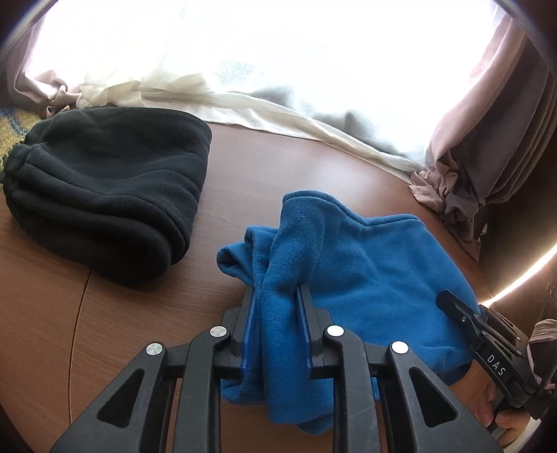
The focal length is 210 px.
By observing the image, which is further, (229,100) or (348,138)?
(348,138)

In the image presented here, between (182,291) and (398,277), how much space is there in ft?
0.631

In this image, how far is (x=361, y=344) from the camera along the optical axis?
0.225 ft

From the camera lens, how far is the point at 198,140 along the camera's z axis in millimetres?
207

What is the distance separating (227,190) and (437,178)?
607 mm

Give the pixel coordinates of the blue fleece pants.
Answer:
[366,265]

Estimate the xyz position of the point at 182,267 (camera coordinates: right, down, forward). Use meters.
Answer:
(-0.082, 0.027, 0.174)

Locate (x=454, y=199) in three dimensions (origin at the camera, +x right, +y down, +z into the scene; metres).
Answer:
(0.481, -0.098, 0.423)

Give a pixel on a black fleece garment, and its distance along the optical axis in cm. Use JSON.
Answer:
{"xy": [104, 188], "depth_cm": 13.1}

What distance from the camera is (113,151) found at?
0.156 metres

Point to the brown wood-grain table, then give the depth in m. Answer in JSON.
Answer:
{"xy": [265, 164], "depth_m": 0.311}

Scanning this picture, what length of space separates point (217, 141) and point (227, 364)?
0.321m

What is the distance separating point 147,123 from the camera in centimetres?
17.5

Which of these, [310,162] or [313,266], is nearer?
[313,266]

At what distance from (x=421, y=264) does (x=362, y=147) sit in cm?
39.8

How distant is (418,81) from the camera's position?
34.3 cm

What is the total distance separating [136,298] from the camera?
0.142 meters

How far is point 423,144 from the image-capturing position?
503 millimetres

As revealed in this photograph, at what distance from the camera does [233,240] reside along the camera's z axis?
21.0cm

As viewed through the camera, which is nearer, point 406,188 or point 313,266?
point 313,266
